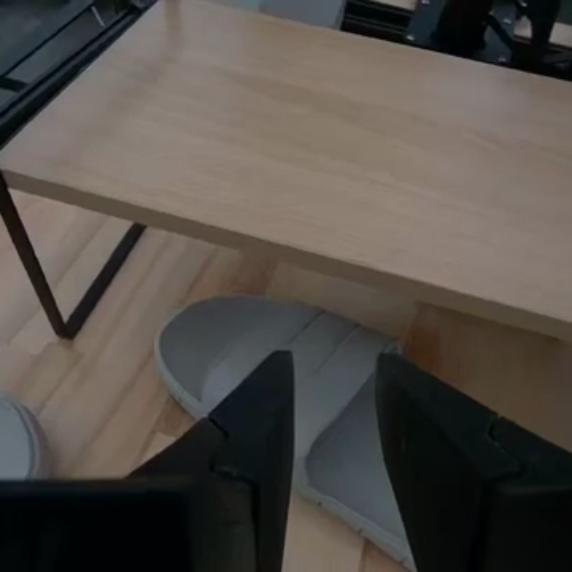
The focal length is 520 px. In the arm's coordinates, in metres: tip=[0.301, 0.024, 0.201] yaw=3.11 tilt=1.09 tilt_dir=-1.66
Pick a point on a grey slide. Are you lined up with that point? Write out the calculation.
Grey slide: pixel (251, 343)
Where the gripper would land if it went straight down: (299, 495)
Gap right in the image ≈ -0.016 m
Gap up in the image ≈ 0.121 m
Image right, in the arm's axes = (cos(yaw), sin(yaw)) = (cos(3.11), sin(3.11)) = (-1.000, 0.032)
Image up, in the arm's axes = (-sin(yaw), cos(yaw)) = (-0.032, -1.000)
Move = gap right * image right + gap up * image up = -0.016 * (-1.000, 0.032) + 0.121 * (-0.032, -1.000) = (0.012, -0.122) m
Target = tip + move = (0.301, 0.024) + (0.012, -0.122) = (0.313, -0.098) m
Length of the move = sqrt(0.012^2 + (-0.122)^2) = 0.123 m
Lined up (within 0.02 m)? 0.123 >= 0.02, so no
